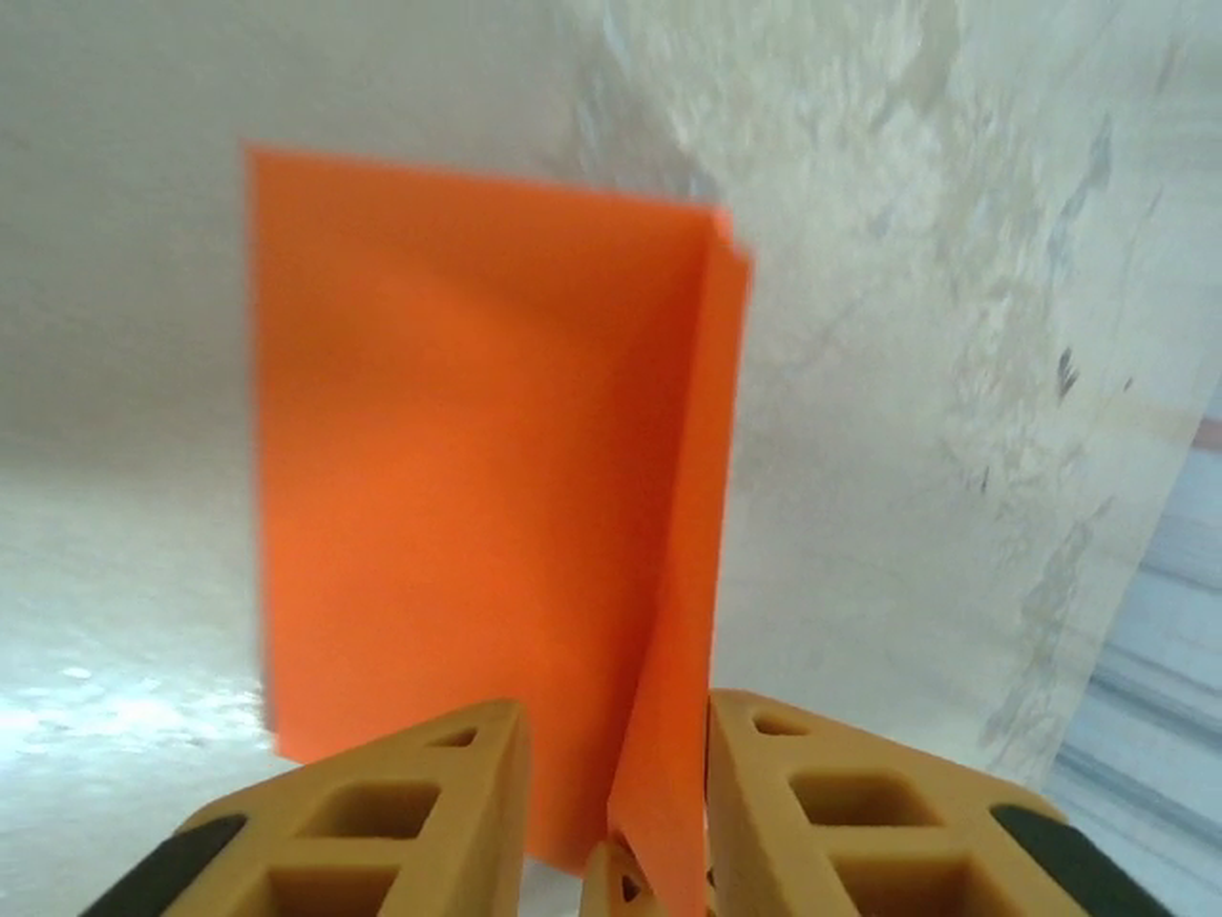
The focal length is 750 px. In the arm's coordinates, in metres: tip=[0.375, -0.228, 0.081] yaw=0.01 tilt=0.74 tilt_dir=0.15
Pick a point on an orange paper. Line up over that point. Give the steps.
Orange paper: pixel (499, 362)
Spot straight below the gripper: (384, 551)
Offset right in the image: about 0.025 m
Offset up in the image: about 0.033 m
Image right, in the arm's axes = (cos(yaw), sin(yaw)) = (cos(0.01), sin(0.01)) = (1.000, 0.010)
Image up, in the arm's axes = (-sin(yaw), cos(yaw)) = (-0.010, 1.000)
Move = offset right * image right + offset up * image up = 0.025 * (1.000, 0.010) + 0.033 * (-0.010, 1.000) = (0.025, 0.033) m
Target = tip + move = (0.375, -0.228) + (0.025, 0.033) = (0.400, -0.195) m
Length of the move = sqrt(0.025^2 + 0.033^2) = 0.041 m
Lined up already (within 0.02 m)? 0.041 >= 0.02, so no
